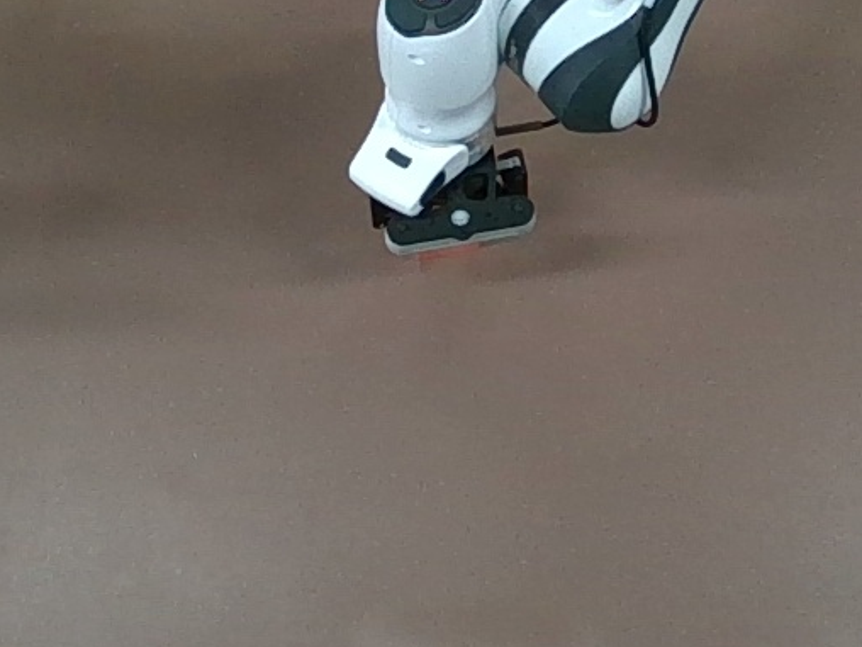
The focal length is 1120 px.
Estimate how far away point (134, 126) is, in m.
1.163
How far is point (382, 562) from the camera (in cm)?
100.8
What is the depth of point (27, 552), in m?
1.014
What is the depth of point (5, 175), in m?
1.148
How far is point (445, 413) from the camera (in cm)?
105.4
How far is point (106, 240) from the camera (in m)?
1.122
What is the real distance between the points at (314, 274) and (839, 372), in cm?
51.2
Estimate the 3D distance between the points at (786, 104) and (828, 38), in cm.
9.0
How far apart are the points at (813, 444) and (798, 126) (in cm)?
32.1
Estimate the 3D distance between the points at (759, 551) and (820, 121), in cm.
43.2
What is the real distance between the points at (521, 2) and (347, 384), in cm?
44.2
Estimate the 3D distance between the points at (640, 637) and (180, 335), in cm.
50.8
